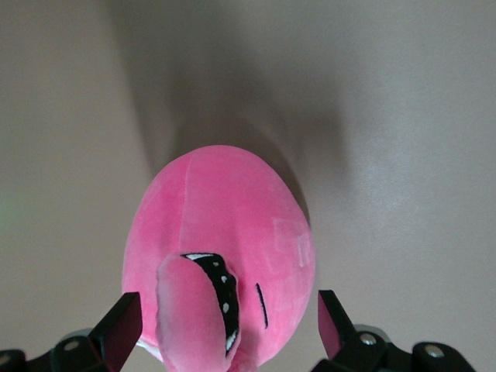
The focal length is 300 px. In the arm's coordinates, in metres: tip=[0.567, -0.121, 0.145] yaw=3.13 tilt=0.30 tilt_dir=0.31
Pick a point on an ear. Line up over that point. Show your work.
Ear: pixel (190, 310)
Spot straight below the gripper: (230, 296)
Error right in the image ≈ -0.006 m
Error up in the image ≈ 0.013 m, after correcting for the viewing angle (in raw pixels, the point is below the landing spot)
Image right, in the arm's axes = (cos(yaw), sin(yaw)) = (cos(3.13), sin(3.13)) = (-1.000, 0.012)
Image up, in the arm's axes = (-sin(yaw), cos(yaw)) = (-0.012, -1.000)
Move = error right × image right + error up × image up = -0.006 × (-1.000, 0.012) + 0.013 × (-0.012, -1.000) = (0.006, -0.013) m
Target = tip + move = (0.567, -0.121) + (0.006, -0.013) = (0.573, -0.134) m
Length of the move = √(0.006² + (-0.013)²) = 0.014 m
Lined up before moving (within 0.02 m)? 0.014 < 0.02, so yes
